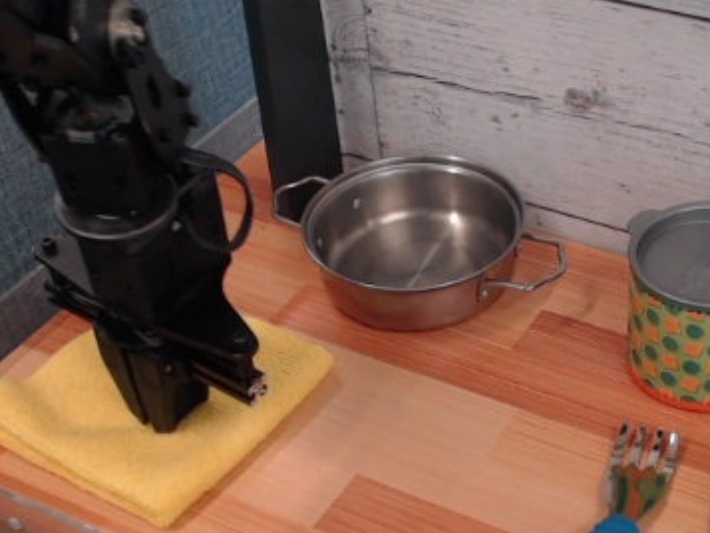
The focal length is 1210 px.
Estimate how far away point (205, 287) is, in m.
0.451
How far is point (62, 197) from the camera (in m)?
0.402
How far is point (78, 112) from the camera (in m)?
0.388
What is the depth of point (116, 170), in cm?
39.1
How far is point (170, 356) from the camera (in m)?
0.448
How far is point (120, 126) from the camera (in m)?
0.384
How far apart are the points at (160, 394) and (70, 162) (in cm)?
10.6
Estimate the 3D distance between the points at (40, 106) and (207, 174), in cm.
5.9
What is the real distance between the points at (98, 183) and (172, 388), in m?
0.091
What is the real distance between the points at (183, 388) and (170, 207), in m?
0.080
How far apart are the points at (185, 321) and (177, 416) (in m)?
0.052
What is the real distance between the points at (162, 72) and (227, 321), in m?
0.092
